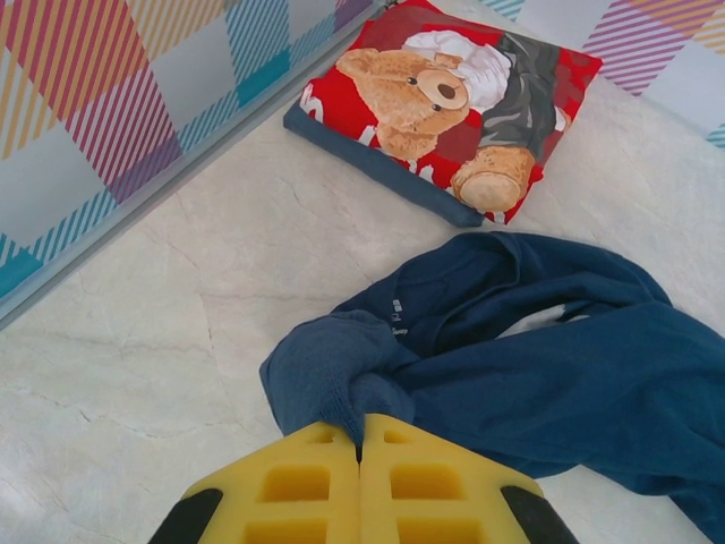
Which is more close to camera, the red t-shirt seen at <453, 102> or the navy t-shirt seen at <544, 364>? The nearer one is the navy t-shirt.
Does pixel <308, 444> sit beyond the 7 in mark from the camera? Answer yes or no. No.
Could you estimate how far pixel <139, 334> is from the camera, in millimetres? Looks like 353 mm.
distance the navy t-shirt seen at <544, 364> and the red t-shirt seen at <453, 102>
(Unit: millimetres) roughly 234 mm
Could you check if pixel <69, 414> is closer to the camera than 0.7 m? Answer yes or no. Yes.
